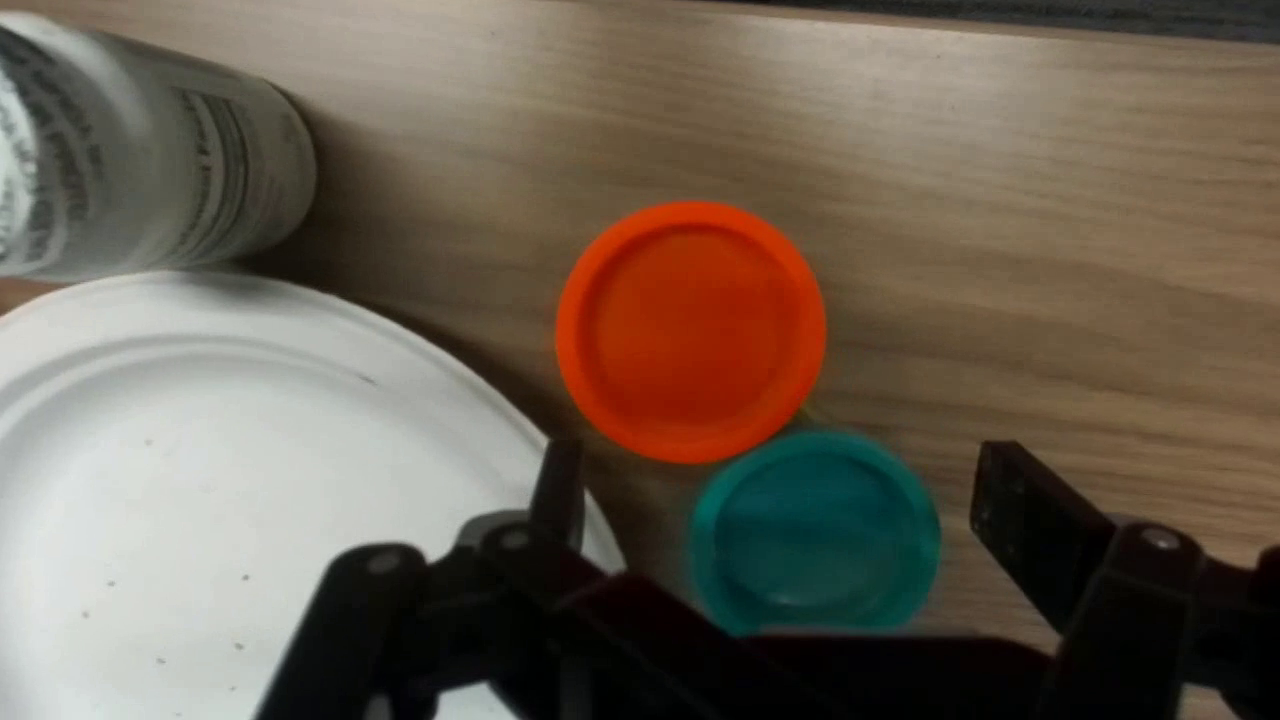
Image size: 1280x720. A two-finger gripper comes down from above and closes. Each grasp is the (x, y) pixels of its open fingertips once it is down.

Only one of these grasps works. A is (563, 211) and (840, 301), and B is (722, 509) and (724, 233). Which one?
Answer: A

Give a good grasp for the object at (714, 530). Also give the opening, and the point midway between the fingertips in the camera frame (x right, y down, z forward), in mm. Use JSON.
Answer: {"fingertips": [[612, 466], [860, 334]], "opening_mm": 66, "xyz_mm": [21, 9, 173]}

